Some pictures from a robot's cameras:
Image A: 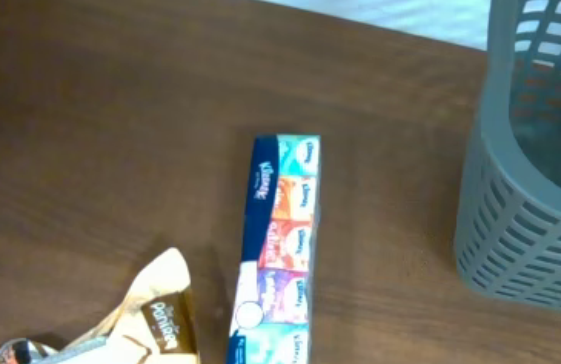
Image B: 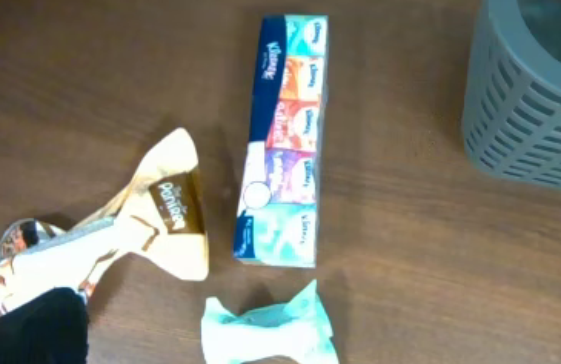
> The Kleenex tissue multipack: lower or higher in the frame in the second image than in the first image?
Higher.
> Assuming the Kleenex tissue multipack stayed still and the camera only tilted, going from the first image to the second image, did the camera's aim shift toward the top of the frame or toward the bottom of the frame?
Toward the bottom of the frame.
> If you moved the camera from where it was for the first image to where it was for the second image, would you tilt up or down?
Down.
